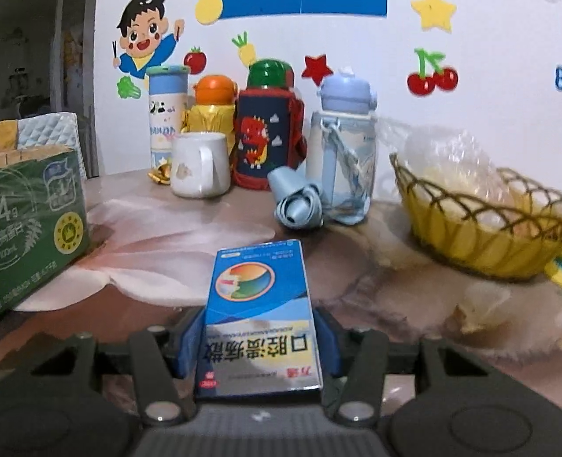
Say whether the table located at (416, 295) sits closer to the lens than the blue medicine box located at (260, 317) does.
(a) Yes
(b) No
b
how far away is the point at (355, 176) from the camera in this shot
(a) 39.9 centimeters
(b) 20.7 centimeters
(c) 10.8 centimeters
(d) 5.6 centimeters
a
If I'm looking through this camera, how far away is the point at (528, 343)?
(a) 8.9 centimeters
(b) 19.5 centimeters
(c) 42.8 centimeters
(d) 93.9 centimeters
b
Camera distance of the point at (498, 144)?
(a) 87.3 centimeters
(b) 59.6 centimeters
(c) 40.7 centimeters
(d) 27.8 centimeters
c
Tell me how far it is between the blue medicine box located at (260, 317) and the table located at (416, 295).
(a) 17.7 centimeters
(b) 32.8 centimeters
a
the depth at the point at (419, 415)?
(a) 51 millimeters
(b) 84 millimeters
a
